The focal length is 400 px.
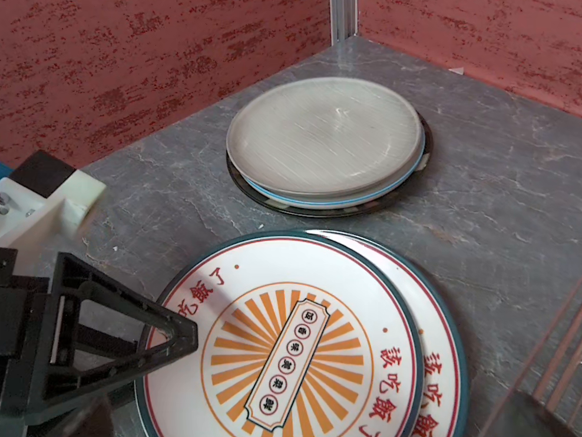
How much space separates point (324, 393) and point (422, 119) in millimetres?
303

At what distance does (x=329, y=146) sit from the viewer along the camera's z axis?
422mm

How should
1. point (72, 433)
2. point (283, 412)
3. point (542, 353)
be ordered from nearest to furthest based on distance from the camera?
point (72, 433) → point (283, 412) → point (542, 353)

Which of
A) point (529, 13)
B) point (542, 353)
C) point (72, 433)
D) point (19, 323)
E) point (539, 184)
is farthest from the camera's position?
point (529, 13)

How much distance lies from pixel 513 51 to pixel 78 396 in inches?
22.68

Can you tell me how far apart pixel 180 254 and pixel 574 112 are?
499 mm

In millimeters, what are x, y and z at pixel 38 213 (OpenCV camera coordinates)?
(-140, -3, 224)

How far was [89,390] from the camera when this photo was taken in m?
0.179

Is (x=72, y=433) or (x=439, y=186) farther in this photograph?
(x=439, y=186)

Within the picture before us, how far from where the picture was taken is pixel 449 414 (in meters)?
0.232

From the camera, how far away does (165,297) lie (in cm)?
30.0

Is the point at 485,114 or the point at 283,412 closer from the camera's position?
the point at 283,412

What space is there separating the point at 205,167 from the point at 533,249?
34.6cm

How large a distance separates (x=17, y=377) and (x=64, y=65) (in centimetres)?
42.4

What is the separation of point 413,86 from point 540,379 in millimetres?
385

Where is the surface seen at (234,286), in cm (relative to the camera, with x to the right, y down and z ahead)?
(-4.2, 4.7, 30.7)

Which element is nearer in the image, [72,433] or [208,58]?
[72,433]

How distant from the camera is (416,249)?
1.165ft

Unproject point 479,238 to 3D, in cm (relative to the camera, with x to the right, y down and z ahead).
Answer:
(17.0, 1.6, 35.5)

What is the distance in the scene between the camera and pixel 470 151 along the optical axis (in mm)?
435

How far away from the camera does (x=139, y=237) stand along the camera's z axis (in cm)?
40.4

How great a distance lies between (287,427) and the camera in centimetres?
24.9

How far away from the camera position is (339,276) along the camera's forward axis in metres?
0.306
